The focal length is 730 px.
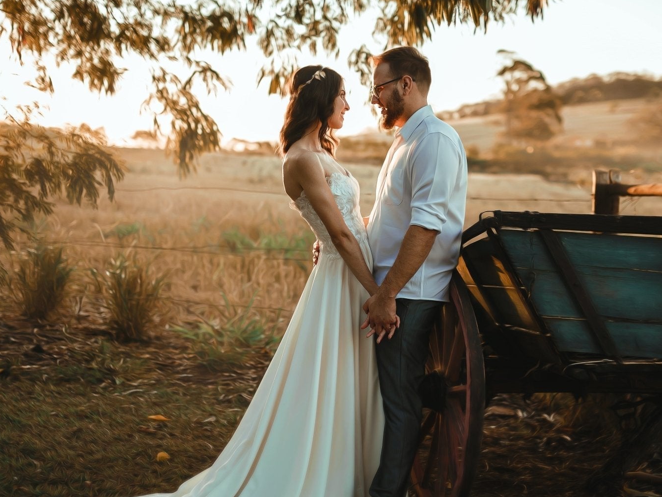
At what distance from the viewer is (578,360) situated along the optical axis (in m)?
2.73

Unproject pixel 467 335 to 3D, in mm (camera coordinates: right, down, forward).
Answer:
(507, 323, 2746)

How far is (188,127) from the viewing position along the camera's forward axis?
599 centimetres

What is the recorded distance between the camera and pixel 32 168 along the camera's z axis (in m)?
5.77

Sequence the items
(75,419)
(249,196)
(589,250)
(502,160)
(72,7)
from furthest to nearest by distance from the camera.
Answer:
(502,160) → (249,196) → (72,7) → (75,419) → (589,250)

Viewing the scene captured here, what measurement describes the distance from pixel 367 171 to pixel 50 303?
8.29 m

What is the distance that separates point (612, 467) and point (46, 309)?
4817 millimetres

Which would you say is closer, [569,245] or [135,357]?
[569,245]

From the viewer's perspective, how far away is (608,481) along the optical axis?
11.6 ft

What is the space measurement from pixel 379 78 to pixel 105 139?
3.72 meters

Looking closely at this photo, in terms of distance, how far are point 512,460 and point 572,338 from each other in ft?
5.36

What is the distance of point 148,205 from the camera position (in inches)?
383

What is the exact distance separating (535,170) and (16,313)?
65.0 feet

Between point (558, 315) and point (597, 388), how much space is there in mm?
429

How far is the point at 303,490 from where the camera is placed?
2.93 m

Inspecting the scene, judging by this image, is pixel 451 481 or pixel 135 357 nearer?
pixel 451 481

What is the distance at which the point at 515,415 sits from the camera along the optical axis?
4919 mm

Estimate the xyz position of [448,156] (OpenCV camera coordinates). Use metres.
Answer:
(0.44, -0.35, 2.79)

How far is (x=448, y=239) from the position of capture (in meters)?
2.92

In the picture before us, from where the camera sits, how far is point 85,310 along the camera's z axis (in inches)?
266

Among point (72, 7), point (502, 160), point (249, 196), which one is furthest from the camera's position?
point (502, 160)

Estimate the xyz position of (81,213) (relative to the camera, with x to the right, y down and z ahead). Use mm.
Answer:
(-3342, -463, 9721)
